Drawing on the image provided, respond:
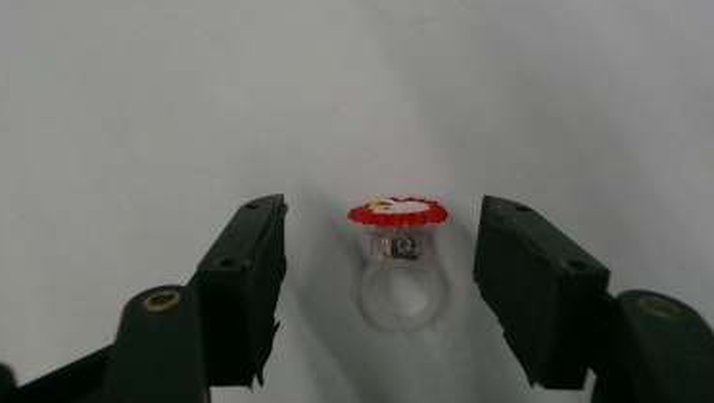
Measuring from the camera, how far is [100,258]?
0.124 meters

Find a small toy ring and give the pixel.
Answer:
(398, 260)

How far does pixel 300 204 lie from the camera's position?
0.120 meters

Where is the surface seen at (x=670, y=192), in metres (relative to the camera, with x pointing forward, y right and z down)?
(0.111, 0.081, -0.002)

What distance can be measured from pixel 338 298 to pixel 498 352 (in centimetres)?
4.3

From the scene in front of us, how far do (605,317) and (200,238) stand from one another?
101 mm

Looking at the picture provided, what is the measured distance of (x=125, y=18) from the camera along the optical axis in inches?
5.37

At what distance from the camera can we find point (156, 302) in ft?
0.205

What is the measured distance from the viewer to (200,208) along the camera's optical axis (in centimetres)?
12.3

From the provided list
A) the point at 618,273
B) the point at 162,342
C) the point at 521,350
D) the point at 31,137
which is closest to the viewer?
the point at 162,342

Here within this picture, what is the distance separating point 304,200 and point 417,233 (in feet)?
0.113

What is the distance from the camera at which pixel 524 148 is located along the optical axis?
4.58 inches

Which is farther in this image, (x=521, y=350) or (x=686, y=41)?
(x=686, y=41)

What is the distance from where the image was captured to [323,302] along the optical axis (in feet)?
0.377

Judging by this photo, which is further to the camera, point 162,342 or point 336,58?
point 336,58

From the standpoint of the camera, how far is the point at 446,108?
0.120 meters

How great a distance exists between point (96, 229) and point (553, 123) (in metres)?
0.138

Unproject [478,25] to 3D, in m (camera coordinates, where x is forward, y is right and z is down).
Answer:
(0.124, 0.036, -0.052)
